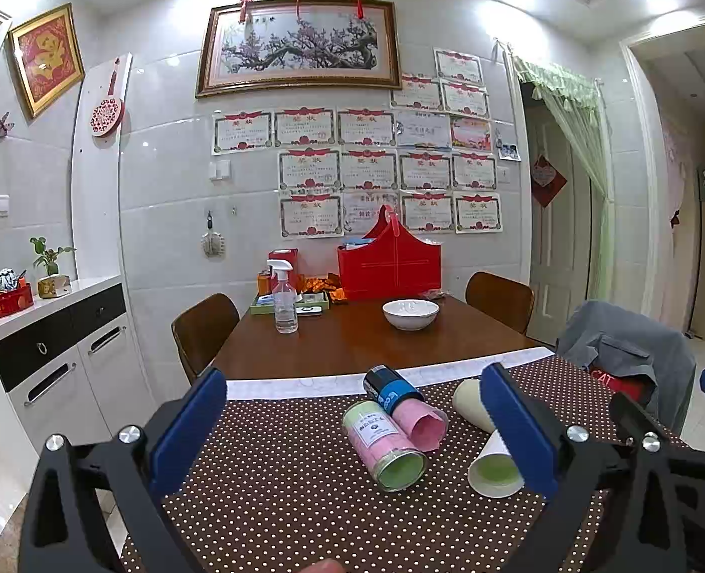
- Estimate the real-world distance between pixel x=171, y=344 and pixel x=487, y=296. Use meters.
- about 1.5m
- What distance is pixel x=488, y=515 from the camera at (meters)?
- about 0.3m
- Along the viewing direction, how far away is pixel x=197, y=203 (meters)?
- about 1.2m
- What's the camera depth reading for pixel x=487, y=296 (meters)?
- about 1.2m
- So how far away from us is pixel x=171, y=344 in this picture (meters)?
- about 1.3m
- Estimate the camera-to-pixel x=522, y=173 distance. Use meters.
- about 1.4m
